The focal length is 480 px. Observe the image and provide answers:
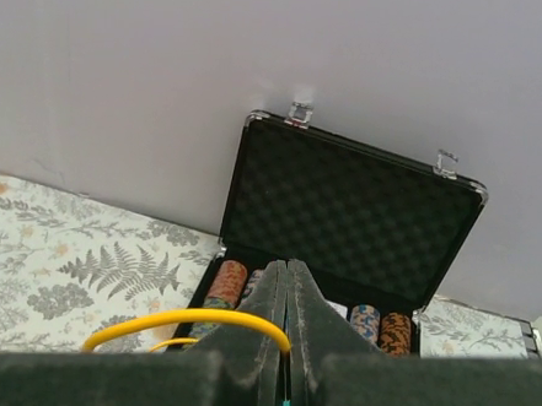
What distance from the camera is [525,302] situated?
0.731 metres

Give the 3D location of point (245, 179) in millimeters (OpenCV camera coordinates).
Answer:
(-32, -30, 618)

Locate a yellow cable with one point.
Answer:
[187, 319]

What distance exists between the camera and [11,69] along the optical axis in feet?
2.075

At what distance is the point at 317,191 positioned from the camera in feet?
1.989

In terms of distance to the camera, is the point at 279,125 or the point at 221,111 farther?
the point at 221,111

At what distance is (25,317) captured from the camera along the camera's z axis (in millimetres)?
578

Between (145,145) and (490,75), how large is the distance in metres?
0.443

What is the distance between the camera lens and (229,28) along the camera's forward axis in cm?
54.3

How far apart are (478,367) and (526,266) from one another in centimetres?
74.9

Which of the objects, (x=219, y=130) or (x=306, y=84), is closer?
(x=306, y=84)

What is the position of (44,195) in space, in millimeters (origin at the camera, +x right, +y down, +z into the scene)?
(-338, -11, 735)

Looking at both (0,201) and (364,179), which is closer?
(364,179)

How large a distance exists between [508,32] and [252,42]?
273 millimetres

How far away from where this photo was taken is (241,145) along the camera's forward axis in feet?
1.934

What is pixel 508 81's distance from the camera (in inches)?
20.57

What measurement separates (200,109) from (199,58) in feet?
0.225

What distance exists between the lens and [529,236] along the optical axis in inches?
25.55
